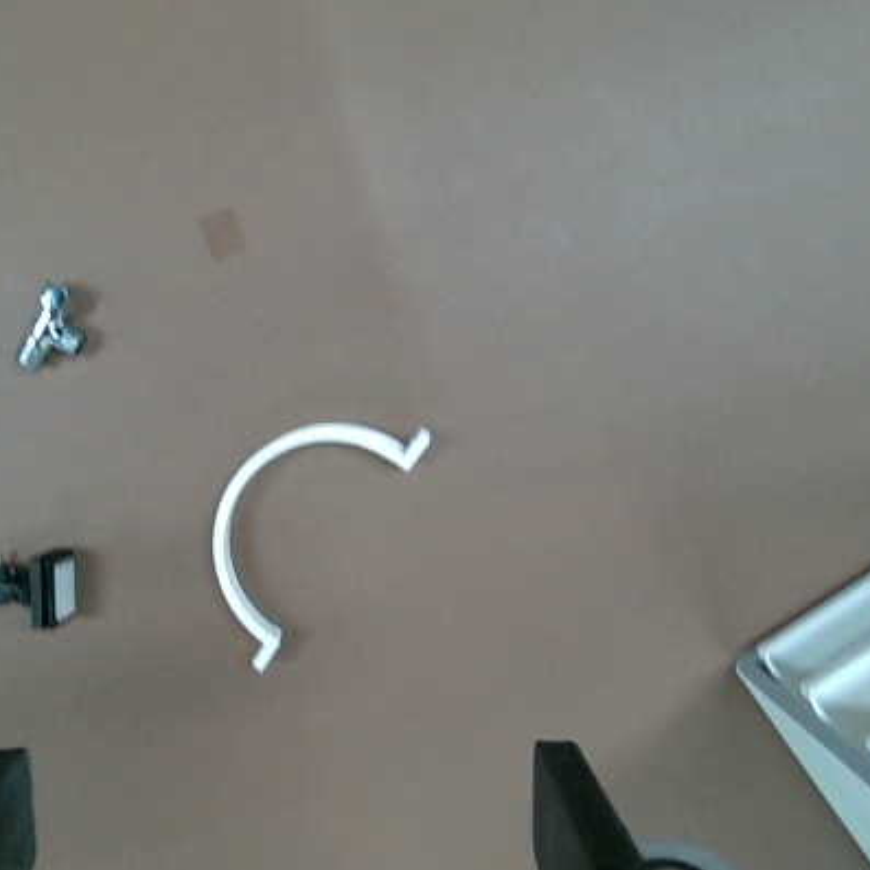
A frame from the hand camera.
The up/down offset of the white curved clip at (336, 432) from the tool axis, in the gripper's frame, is 3.2 centimeters up.
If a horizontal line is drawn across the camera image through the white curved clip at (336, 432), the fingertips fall below it.
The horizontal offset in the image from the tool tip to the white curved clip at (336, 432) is 0.7 centimeters to the right.
